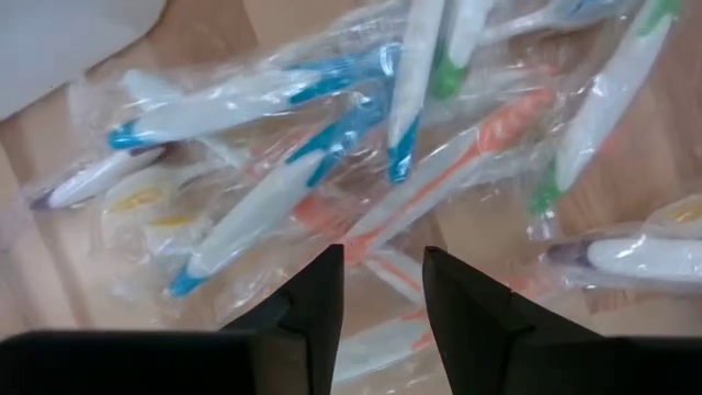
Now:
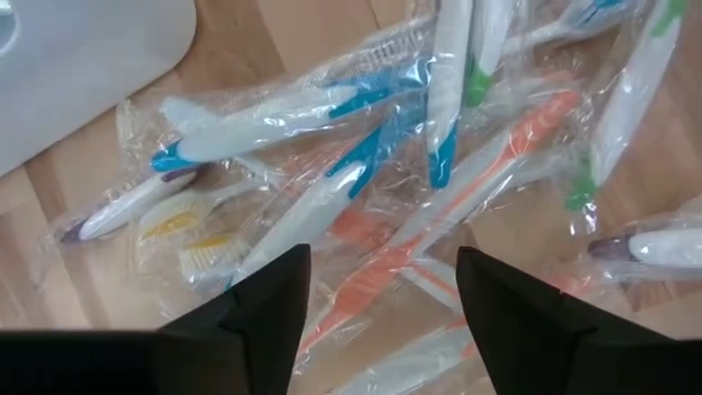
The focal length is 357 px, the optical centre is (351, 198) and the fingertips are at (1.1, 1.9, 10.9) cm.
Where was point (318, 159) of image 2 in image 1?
[281, 143]
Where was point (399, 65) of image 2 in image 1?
[368, 51]
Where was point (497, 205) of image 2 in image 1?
[463, 201]
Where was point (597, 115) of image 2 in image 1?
[568, 118]
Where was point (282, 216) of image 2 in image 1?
[241, 200]
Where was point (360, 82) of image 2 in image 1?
[325, 67]
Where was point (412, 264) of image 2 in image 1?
[372, 254]
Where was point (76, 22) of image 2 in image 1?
out of view
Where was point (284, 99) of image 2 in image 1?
[246, 80]
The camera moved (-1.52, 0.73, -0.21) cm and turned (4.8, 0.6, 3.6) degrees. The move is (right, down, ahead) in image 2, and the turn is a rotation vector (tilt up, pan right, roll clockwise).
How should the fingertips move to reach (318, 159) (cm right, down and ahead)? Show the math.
Match in image 1: (281, 143)
Lens distortion: small
Without the rotation = (281, 143) rotated by (-4.8, -0.6, -3.6) degrees = (275, 178)
Disparity in x = 275 - 318 = -43 px
Pixels from centre = 275 - 351 = -76 px
Depth = (focal length * move right - pixels from centre * move ahead) / disparity = (357 * (-1.52) - (-76) * (-0.21)) / (-43) = (-542.64 - 15.96) / (-43) = -558.6 / (-43) = 13.0 cm
Right of the camera = (x - centre x) * depth / focal length = (318 - 351) * 13.0 / 357 = -1.2 cm
Down from the camera = (y - centre y) * depth / focal length = (159 - 198) * 13.0 / 357 = -1.4 cm
From the fingertips = (right, down, depth) - fingertips = (-1.2, -1.4, 13.0) - (1.1, 1.9, 10.9) = (-2.3, -3.3, 2.1) cm
Is that point where the fingertips would close? no
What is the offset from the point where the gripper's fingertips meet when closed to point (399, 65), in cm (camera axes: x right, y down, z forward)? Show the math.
Match in image 1: (368, 51)
Lens distortion: small
Without the rotation = (368, 51) rotated by (-4.8, -0.6, -3.6) degrees = (356, 84)
Disparity in x = 356 - 399 = -43 px
Pixels from centre = 356 - 351 = 5 px
Depth = (focal length * move right - pixels from centre * move ahead) / disparity = (357 * (-1.52) - 5 * (-0.21)) / (-43) = (-542.64 - (-1.05)) / (-43) = -541.59 / (-43) = 12.6 cm
Right of the camera = (x - centre x) * depth / focal length = (399 - 351) * 12.6 / 357 = 1.7 cm
Down from the camera = (y - centre y) * depth / focal length = (65 - 198) * 12.6 / 357 = -4.7 cm
From the fingertips = (right, down, depth) - fingertips = (1.7, -4.7, 12.6) - (1.1, 1.9, 10.9) = (0.6, -6.6, 1.7) cm
Is that point where the fingertips would close? no
